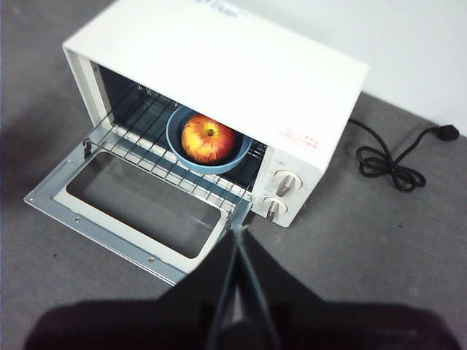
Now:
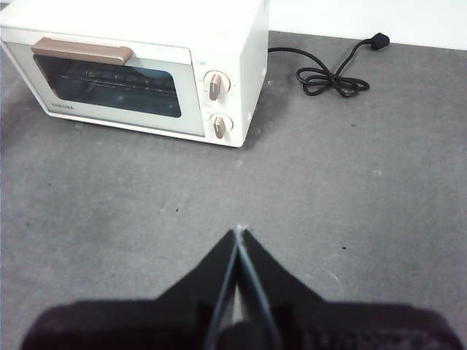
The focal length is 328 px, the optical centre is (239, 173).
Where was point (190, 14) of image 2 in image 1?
[280, 101]
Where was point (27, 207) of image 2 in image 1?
[58, 234]
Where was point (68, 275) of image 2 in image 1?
hidden
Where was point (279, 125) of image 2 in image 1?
[326, 204]
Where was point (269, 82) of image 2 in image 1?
hidden
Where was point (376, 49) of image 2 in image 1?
[442, 140]
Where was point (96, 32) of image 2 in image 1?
[180, 99]
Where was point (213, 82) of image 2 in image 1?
[286, 183]
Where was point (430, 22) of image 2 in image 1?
out of view
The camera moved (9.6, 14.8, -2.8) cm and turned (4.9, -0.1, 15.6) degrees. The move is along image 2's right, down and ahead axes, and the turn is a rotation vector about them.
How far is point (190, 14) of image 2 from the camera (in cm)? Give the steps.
In image 1: (280, 101)
Lens distortion: small
With the camera's turn undone = (280, 101) rotated by (-4.9, 0.1, -15.6) degrees = (263, 121)
Parallax in y = 121 - 14 = 107 px
Pixels from centre = 121 - 173 = -52 px
Depth = (focal length * move down - pixels from centre * move ahead) / parallax = (328 * 14.8 - (-52) * (-2.8)) / 107 = (4854.4 - 145.6) / 107 = 4708.8 / 107 = 44.0 cm
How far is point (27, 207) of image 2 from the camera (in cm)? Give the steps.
In image 1: (58, 234)
Lens distortion: small
With the camera's turn undone = (58, 234) rotated by (-4.9, 0.1, -15.6) degrees = (81, 311)
Parallax in y = 311 - 207 = 104 px
Pixels from centre = 311 - 173 = 138 px
Depth = (focal length * move down - pixels from centre * move ahead) / parallax = (328 * 14.8 - 138 * (-2.8)) / 104 = (4854.4 - (-386.4)) / 104 = 5240.8 / 104 = 50.4 cm
